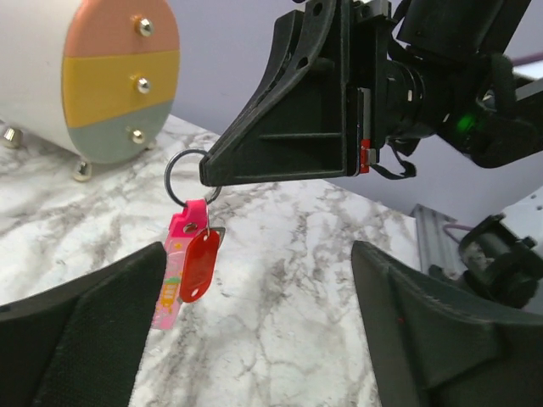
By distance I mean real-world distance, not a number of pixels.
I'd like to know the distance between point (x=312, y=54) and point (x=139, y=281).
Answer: Straight line: 5.5 inches.
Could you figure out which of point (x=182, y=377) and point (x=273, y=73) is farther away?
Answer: That's point (x=182, y=377).
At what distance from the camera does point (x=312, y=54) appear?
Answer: That's 6.9 inches.
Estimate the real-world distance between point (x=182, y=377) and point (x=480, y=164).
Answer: Roughly 12.1 inches.
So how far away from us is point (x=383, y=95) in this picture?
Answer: The camera is 7.5 inches from point (x=383, y=95).
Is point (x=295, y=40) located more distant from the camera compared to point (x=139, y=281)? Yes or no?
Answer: yes
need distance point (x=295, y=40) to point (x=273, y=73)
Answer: They're about 1.0 inches apart.
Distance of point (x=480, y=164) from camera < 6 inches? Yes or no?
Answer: no
